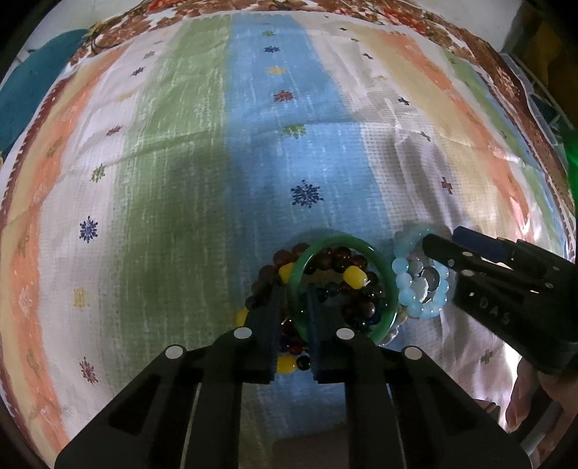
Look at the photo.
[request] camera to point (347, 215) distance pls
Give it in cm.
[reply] Depth: 15.4 cm.
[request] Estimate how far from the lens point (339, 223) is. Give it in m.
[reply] Roughly 0.153 m from the viewpoint.
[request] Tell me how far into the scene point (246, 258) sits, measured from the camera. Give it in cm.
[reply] Around 14.1 cm.
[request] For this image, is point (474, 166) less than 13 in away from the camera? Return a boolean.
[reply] True
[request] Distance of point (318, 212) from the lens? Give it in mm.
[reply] About 154 mm.
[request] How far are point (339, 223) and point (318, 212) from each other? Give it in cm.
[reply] Around 1.7 cm.
